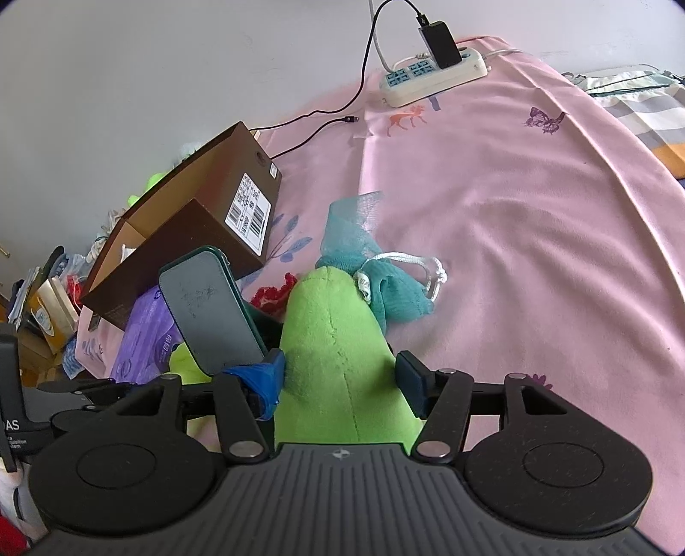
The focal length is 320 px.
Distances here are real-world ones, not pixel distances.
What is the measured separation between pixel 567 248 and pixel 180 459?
0.241m

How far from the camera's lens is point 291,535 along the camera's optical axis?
3.6 centimetres

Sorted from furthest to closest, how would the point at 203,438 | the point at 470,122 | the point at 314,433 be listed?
1. the point at 470,122
2. the point at 203,438
3. the point at 314,433

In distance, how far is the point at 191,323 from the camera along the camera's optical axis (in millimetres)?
197

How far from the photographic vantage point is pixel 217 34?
49.7cm

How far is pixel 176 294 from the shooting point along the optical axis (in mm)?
193

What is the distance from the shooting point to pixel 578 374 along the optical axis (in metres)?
0.140

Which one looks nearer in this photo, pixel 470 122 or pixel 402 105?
pixel 470 122

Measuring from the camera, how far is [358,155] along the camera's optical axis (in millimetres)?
392

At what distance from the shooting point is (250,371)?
100mm

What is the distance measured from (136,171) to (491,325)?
97.1 centimetres

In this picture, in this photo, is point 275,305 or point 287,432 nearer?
point 287,432

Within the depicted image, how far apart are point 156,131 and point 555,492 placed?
92.7cm

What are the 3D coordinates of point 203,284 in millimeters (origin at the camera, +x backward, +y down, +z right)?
(-181, 4, -84)

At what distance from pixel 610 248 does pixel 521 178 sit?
105 mm

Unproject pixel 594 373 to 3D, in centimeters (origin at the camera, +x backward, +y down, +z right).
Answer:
(-13.4, 5.4, 14.4)

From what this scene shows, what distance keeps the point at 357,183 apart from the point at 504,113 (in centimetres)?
20.0

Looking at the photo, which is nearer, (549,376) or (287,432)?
(287,432)

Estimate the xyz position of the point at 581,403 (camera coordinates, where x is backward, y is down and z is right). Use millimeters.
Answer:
(-130, 69, 133)

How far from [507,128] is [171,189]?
515mm

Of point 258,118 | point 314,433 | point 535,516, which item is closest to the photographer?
point 535,516

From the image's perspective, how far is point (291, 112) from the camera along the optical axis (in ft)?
2.174

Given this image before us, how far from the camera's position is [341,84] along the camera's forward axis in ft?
1.994
